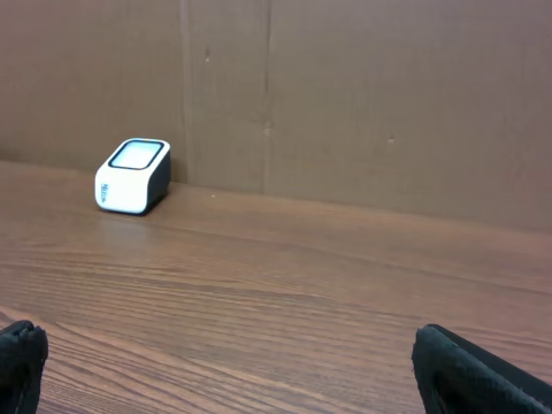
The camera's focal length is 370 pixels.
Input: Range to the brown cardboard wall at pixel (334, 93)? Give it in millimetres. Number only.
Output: 571
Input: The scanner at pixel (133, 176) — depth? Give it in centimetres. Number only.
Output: 54.1
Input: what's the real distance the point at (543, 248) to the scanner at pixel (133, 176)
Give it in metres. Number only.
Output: 0.578
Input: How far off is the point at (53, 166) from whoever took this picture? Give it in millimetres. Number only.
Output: 759
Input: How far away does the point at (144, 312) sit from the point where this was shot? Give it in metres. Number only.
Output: 0.368
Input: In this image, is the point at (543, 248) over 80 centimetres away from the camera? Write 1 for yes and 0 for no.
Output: 0
